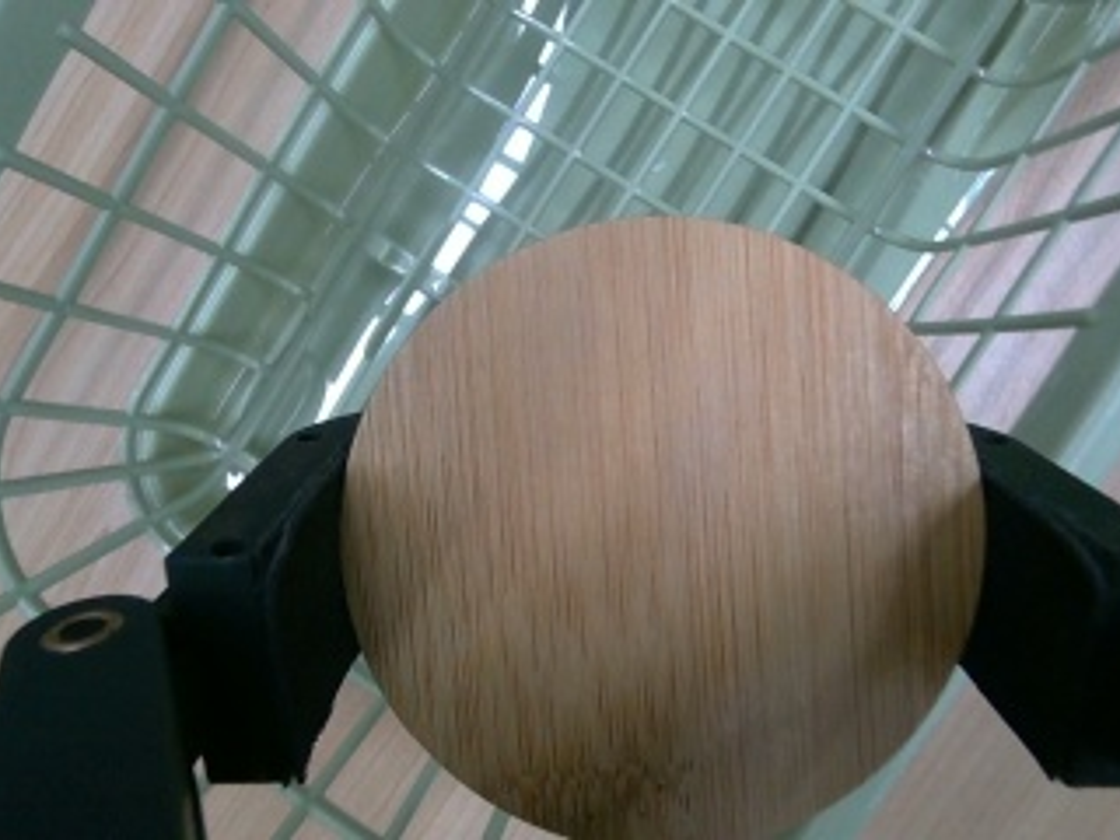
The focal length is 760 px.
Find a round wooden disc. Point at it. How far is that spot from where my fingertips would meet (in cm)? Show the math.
Where the fingertips would meet: at (628, 471), depth ≈ 11.4 cm
Round wooden disc: at (663, 512), depth ≈ 7.1 cm
Forward = object depth − fingertip depth = 7.1 − 11.4 = -4.3 cm
Right of the fingertips ≈ 0.0 cm
Down from the fingertips ≈ 0.1 cm
Total distance = √(forward² + right² + down²) = √((-4.3)² + 0.0² + 0.1²) = 4.3 cm
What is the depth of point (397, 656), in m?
0.074
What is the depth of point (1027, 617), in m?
0.072
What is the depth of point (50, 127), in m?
0.304
